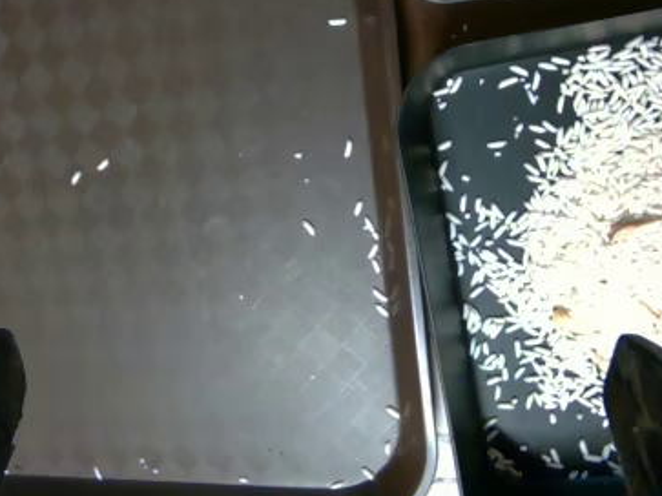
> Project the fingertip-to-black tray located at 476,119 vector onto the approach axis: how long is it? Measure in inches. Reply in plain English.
I'd say 5.1 in.
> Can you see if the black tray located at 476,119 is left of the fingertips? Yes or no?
No
